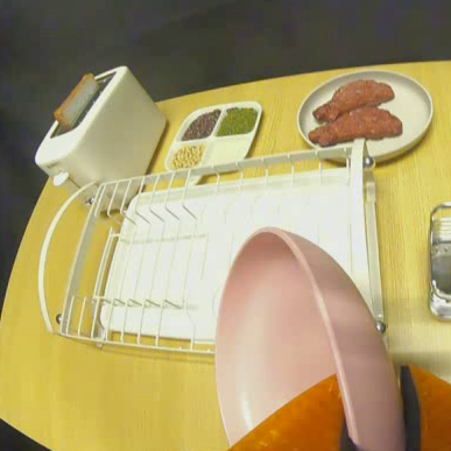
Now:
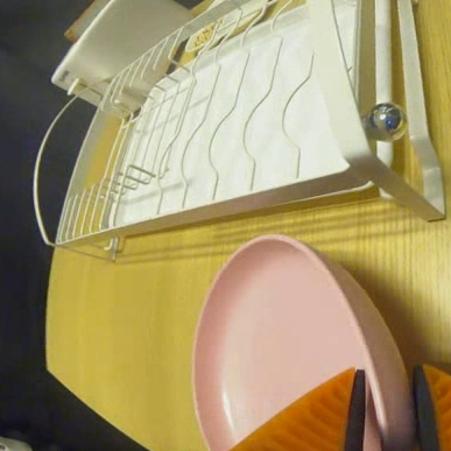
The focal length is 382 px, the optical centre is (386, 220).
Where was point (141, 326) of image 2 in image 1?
[147, 409]
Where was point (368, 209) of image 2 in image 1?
hidden
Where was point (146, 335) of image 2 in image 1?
[153, 416]
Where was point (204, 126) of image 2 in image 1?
[197, 258]
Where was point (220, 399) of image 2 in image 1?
out of view
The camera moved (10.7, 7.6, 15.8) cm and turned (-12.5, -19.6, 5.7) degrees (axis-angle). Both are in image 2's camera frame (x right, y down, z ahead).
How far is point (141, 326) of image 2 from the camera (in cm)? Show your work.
Same point in image 1: (147, 409)
Lens distortion: too large to triangulate
Depth by eye ≈ 29.5 cm
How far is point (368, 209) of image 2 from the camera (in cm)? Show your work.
Same point in image 1: hidden, so can't triangulate
Depth by eye ≈ 22.8 cm
